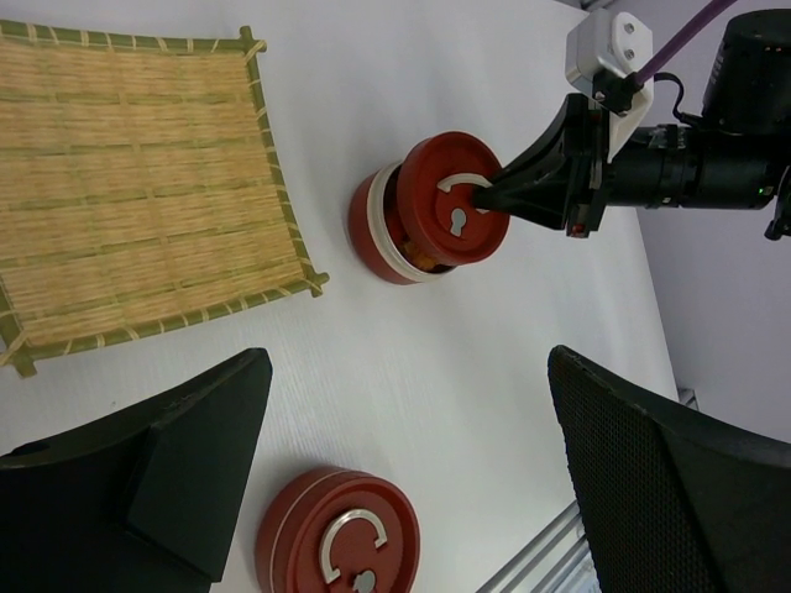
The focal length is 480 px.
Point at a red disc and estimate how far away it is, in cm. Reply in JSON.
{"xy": [460, 235], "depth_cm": 41.6}
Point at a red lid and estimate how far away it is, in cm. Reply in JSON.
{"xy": [339, 531], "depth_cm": 34.1}
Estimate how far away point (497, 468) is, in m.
0.541
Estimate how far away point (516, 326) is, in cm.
59.0
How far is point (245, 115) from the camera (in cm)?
39.1
